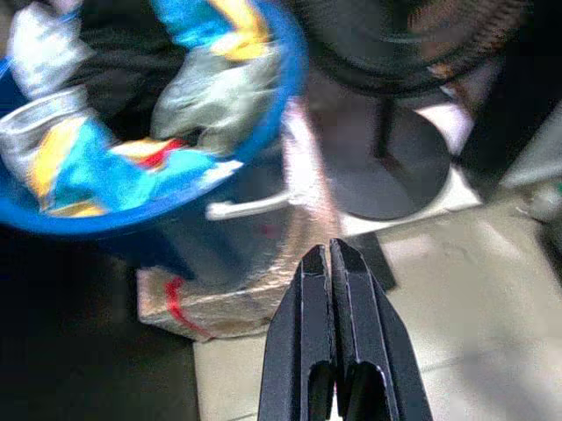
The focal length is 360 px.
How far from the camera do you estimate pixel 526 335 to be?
27.82 inches

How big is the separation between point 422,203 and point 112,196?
2.245 feet

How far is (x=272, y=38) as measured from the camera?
33.9 cm

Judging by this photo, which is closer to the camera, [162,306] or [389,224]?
[162,306]

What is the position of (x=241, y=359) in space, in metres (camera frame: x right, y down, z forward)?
(-0.086, 0.305, 0.740)

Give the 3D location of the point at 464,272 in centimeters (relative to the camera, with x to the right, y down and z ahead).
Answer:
(39.8, 13.3, 78.6)

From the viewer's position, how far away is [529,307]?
0.735m

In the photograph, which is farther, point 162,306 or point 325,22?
point 162,306

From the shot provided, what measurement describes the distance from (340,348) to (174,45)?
1.281ft

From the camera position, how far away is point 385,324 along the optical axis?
77mm

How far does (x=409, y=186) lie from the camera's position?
2.728 ft

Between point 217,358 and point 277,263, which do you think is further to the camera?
point 217,358

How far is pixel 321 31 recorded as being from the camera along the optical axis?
1.596ft

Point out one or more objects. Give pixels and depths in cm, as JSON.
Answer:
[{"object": "basket", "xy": [149, 219], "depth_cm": 26.2}]

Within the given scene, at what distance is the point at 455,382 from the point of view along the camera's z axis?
67.6 centimetres

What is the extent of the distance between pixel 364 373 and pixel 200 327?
577mm

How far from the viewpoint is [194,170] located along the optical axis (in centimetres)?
28.6

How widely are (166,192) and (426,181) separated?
684 millimetres
